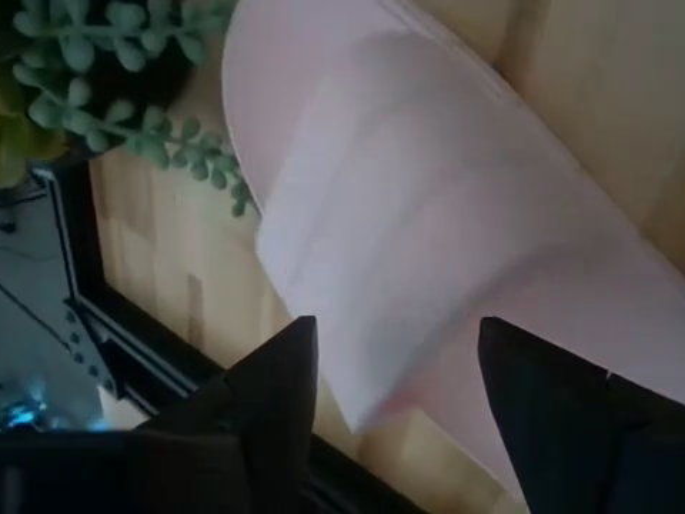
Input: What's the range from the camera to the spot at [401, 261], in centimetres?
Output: About 13.2 cm.
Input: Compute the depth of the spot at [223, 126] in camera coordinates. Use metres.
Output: Estimated at 0.213 m.
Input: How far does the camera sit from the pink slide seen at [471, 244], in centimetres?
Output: 12.2 cm, roughly.
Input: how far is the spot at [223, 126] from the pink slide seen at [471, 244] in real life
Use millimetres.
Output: Roughly 138 mm.
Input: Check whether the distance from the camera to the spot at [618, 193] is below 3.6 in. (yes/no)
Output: no
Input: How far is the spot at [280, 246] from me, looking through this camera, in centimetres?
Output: Maybe 16.0 cm.
